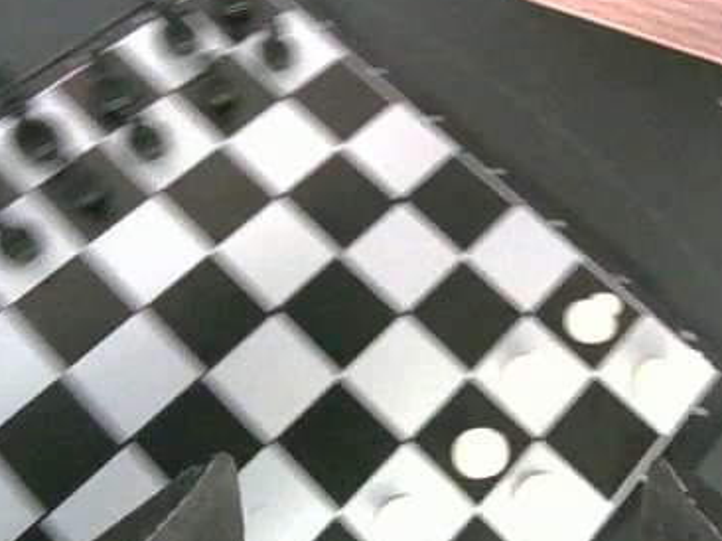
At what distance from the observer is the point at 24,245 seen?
0.901 feet

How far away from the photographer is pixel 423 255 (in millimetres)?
284

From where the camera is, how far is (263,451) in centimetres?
25.6

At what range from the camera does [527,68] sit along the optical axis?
337mm

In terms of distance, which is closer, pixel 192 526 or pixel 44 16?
pixel 192 526

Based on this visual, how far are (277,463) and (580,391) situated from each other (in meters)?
0.105

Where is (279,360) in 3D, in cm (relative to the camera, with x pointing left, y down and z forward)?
(2.7, 3.0, 26.7)

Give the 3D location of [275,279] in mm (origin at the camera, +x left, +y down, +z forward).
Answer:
(30, 3, 279)

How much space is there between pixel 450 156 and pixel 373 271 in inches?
2.26

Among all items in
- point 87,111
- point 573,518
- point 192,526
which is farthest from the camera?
point 87,111

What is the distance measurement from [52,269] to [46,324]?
0.020m

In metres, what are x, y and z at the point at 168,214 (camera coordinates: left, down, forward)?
(0.069, -0.021, 0.287)

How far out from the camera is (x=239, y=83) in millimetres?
310

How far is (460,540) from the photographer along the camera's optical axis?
246 millimetres

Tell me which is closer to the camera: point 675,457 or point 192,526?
point 192,526

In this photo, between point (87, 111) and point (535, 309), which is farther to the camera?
point (87, 111)

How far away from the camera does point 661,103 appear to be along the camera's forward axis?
0.332m

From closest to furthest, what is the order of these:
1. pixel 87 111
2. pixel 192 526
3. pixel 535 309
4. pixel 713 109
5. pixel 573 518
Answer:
pixel 192 526
pixel 573 518
pixel 535 309
pixel 87 111
pixel 713 109

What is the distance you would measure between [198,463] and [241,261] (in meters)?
0.070

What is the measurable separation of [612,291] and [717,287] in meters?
0.053

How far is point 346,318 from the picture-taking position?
0.899 feet

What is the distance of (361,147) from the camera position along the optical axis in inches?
11.86

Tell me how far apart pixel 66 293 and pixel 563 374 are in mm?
174
